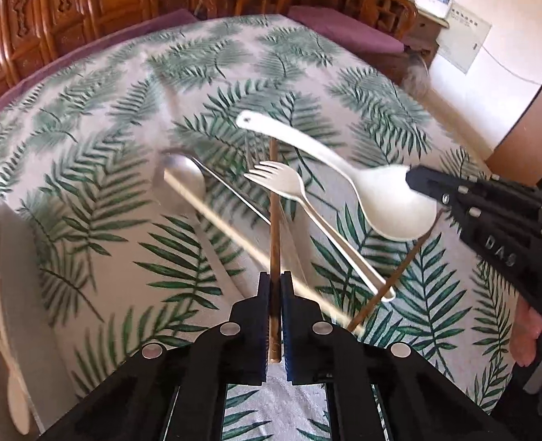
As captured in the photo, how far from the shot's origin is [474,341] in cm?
15.4

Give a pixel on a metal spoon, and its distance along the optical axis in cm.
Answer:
(183, 180), 20.0 cm

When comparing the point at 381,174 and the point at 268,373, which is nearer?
the point at 268,373

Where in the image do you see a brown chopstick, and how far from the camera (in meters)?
(274,224), 0.156 meters

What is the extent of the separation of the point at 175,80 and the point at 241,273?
0.272m

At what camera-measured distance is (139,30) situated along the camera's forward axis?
65.2cm

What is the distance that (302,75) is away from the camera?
31.3 cm

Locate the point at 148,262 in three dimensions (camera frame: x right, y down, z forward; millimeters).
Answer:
(-90, 31, 167)

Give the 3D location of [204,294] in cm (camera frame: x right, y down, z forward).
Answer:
(-4.5, 5.0, 16.2)

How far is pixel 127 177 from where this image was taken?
20.1 centimetres

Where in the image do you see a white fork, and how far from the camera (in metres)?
(288, 183), 0.173 metres

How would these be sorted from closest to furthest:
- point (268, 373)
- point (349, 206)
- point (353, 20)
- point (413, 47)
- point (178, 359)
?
point (178, 359), point (268, 373), point (349, 206), point (353, 20), point (413, 47)

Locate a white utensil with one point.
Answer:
[14, 388]

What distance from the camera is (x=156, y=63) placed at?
0.308 metres

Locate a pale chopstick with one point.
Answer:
(227, 229)

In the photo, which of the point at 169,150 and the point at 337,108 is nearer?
the point at 169,150

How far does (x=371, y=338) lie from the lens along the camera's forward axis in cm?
15.6

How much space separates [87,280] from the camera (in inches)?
6.00

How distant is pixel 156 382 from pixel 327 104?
1.025 ft

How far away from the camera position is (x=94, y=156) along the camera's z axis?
21.0 centimetres

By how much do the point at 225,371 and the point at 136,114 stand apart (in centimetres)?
28.5

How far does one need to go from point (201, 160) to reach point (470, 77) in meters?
1.728
